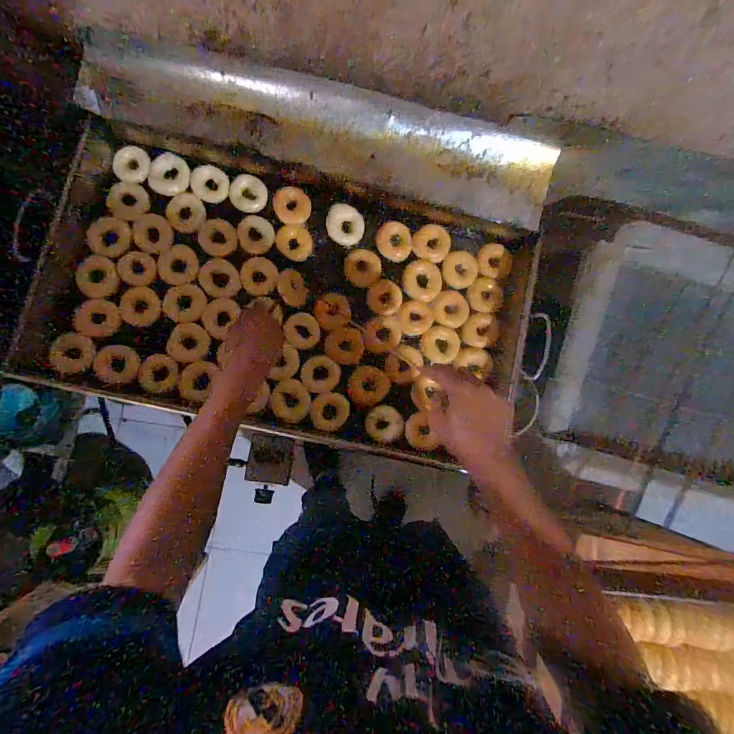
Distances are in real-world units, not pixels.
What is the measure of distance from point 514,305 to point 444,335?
159 mm

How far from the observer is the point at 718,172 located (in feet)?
2.080

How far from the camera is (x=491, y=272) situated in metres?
0.806

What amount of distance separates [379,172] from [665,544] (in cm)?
89.6

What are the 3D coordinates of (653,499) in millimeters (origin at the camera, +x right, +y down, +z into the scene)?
(560, 258, 807)

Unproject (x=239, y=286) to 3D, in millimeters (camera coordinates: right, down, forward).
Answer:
(-245, -154, 748)

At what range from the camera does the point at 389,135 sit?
693mm

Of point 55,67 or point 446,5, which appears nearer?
point 446,5

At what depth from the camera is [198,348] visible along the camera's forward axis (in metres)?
0.737

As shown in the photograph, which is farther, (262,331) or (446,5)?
(262,331)

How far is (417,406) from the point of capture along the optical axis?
2.559ft

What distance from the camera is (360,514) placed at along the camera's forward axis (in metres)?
0.736

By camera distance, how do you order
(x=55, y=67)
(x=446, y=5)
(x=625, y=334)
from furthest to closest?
(x=625, y=334), (x=55, y=67), (x=446, y=5)

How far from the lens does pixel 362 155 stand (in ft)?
2.332

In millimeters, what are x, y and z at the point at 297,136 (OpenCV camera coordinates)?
(-127, -415, 693)

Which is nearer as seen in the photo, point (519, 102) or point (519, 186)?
point (519, 102)

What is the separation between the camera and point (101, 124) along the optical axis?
0.666 meters

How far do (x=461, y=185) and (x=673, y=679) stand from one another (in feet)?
3.196

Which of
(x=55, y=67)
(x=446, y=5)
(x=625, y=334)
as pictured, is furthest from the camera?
(x=625, y=334)

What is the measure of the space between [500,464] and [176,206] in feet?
2.572

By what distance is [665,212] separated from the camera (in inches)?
27.49

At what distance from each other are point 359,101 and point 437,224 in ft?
0.849

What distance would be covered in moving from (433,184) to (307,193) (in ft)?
0.793
